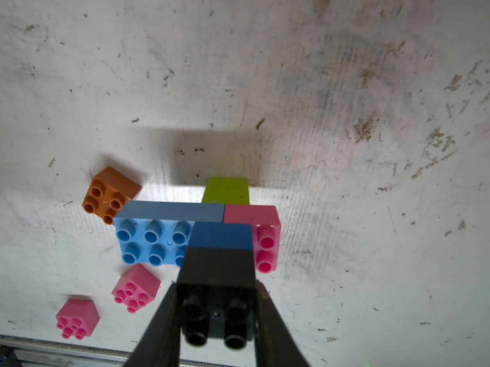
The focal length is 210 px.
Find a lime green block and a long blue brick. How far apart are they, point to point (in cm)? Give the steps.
Lime green block: at (226, 190), depth ≈ 15.1 cm
Long blue brick: at (152, 224), depth ≈ 11.7 cm
Gap across the image ≈ 4.6 cm
Depth gap = 15.1 − 11.7 = 3.4 cm
Total distance = √(gap across the image² + depth gap²) = √(4.6² + 3.4²) = 5.7 cm
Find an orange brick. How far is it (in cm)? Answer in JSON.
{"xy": [111, 190], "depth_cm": 15.8}
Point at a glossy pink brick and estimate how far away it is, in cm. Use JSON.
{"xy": [77, 317], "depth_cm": 21.9}
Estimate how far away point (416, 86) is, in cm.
13.5
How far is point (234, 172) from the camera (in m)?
0.165
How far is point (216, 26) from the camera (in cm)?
12.9
